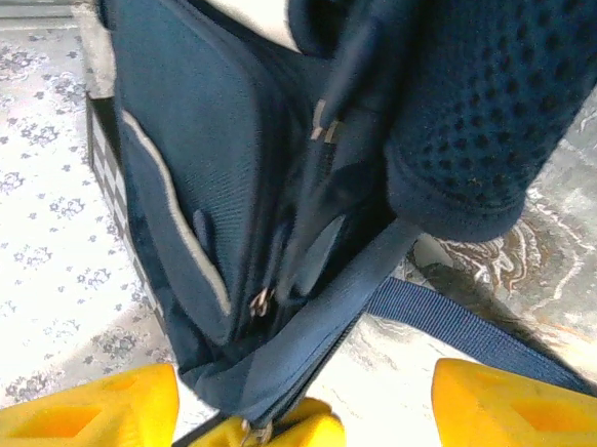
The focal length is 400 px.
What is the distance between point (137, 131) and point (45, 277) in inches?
16.72

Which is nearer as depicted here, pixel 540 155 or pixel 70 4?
pixel 540 155

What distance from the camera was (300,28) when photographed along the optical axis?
0.122 m

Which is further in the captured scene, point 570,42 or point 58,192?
point 58,192

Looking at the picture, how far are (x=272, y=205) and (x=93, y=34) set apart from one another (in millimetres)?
539

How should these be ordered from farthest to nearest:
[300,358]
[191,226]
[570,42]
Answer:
[191,226] > [300,358] > [570,42]

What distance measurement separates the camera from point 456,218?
9.7 centimetres

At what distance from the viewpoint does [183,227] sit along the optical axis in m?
0.223

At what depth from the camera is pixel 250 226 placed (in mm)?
154

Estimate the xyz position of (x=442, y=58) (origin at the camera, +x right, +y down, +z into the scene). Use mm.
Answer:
(32, -36, 88)

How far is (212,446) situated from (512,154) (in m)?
0.149

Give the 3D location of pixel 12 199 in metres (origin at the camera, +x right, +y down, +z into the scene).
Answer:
(-0.416, -0.035, 0.581)

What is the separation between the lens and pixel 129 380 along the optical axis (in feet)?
0.267

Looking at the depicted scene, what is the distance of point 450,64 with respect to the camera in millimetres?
86

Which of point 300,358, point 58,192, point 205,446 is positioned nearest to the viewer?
point 300,358

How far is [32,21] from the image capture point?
60.9 cm

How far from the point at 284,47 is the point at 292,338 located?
97 millimetres

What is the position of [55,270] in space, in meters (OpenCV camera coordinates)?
(-0.365, 0.070, 0.598)

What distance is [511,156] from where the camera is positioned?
0.083 metres

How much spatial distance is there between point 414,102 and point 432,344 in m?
0.149

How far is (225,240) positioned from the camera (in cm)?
17.8

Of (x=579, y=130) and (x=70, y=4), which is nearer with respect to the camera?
(x=579, y=130)

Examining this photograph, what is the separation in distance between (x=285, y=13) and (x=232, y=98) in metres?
0.039
